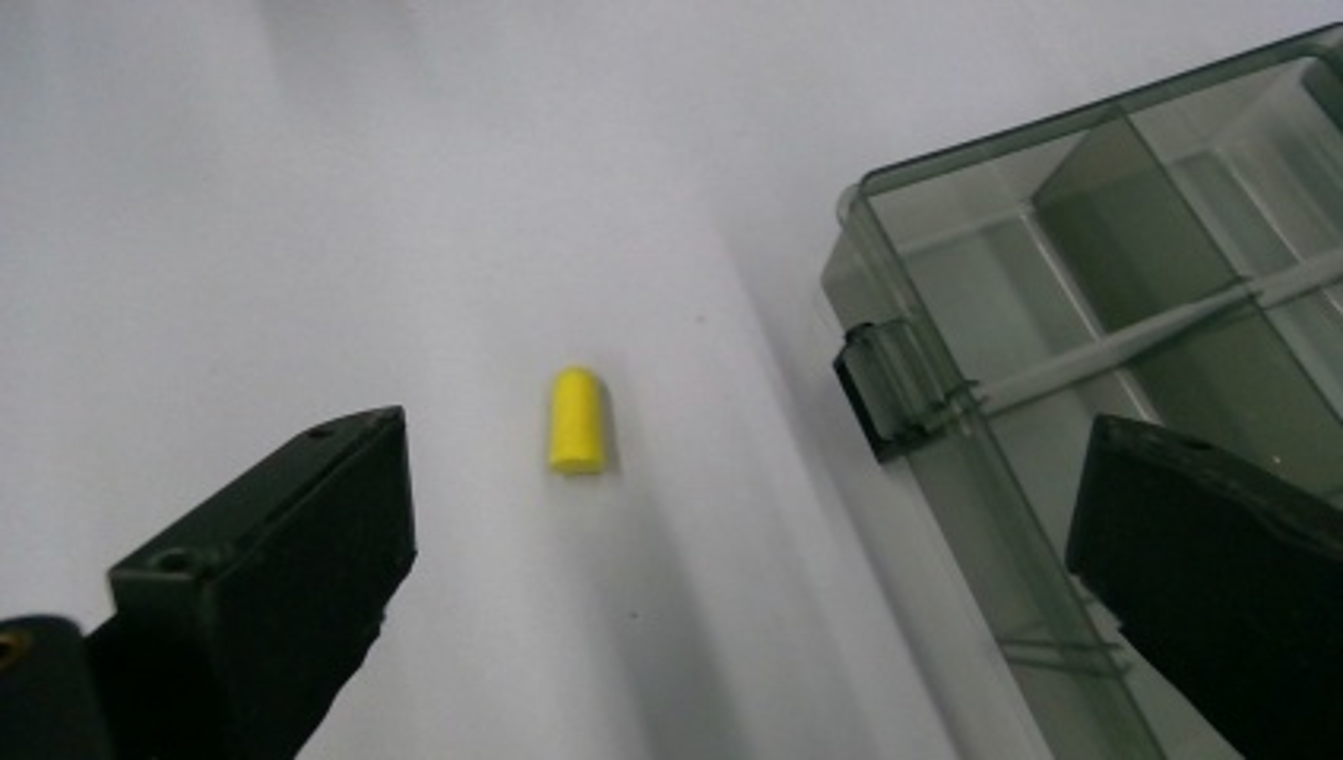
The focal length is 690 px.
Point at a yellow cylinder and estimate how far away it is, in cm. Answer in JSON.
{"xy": [578, 419], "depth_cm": 15.6}
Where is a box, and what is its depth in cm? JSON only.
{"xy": [932, 270], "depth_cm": 17.9}
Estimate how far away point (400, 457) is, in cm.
8.3
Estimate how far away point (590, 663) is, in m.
0.15
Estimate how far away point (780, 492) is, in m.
0.16
